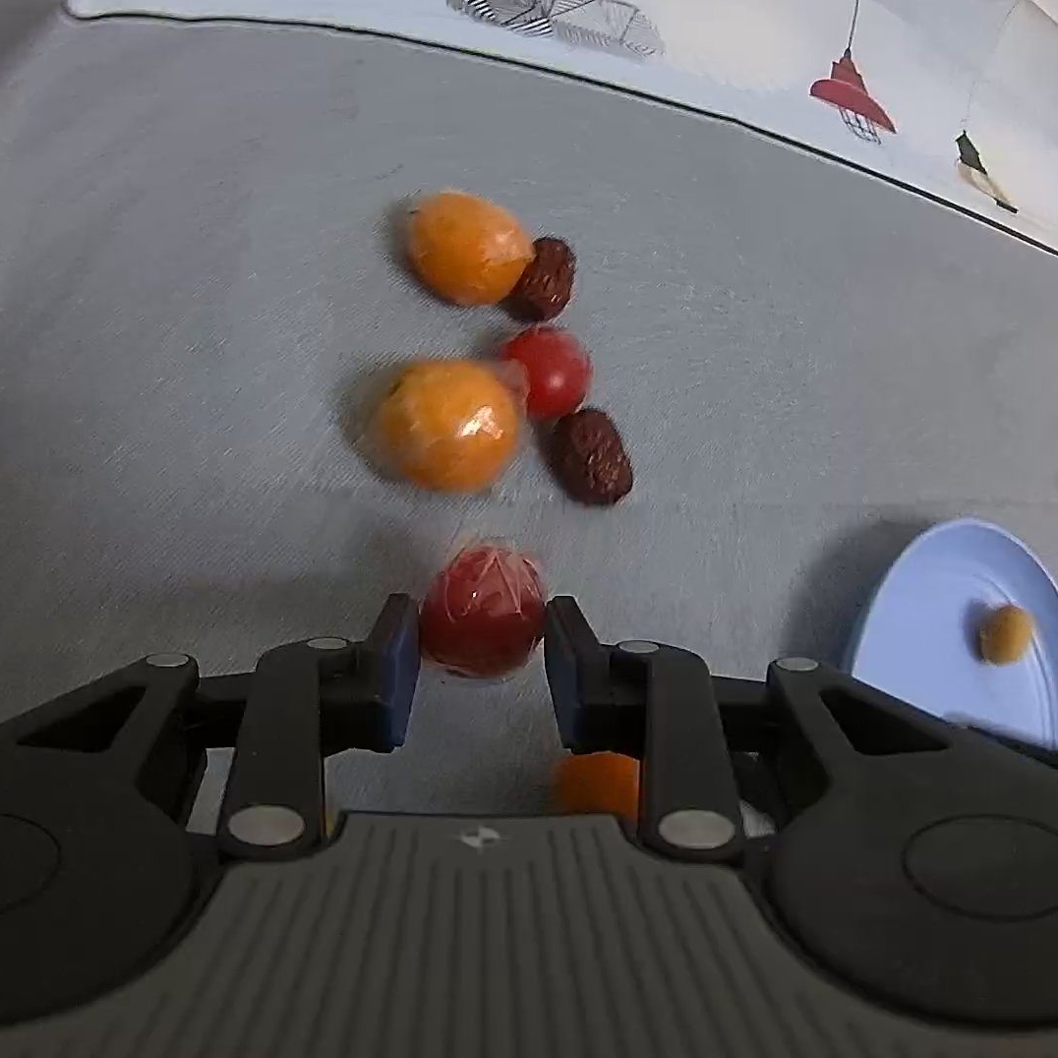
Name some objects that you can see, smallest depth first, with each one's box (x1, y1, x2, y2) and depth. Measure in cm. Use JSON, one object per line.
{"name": "orange tangerine", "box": [370, 360, 519, 493], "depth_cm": 19.5}
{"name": "red cherry tomato", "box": [500, 326, 592, 421], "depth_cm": 22.3}
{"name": "small brown nut", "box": [549, 408, 634, 506], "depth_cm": 22.6}
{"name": "orange tangerine", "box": [408, 190, 534, 306], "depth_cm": 22.8}
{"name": "small brown nut", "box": [505, 237, 576, 322], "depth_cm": 24.3}
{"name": "small brown nut", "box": [979, 605, 1035, 666], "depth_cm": 25.9}

